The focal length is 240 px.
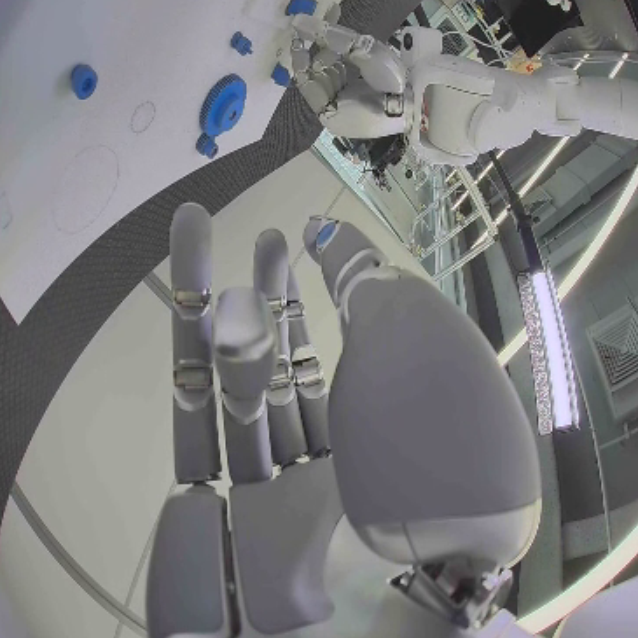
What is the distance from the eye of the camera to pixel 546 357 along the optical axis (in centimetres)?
43.0

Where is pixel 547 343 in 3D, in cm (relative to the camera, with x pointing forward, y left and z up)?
(43.3, -59.6, -5.4)

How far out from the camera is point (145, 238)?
26.8cm

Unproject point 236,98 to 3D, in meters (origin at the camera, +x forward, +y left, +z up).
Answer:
(0.211, 0.096, 0.191)

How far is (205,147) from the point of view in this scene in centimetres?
23.2

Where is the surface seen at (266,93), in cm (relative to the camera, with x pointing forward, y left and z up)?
(28.1, 8.4, 25.9)

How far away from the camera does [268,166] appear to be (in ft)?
1.828

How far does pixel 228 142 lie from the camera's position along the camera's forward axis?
0.303 m

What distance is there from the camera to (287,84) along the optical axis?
0.261m

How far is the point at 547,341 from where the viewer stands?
0.434 m

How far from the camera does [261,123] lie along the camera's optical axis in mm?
343

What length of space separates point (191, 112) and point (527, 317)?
2.534 ft

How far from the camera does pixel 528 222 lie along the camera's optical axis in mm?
526
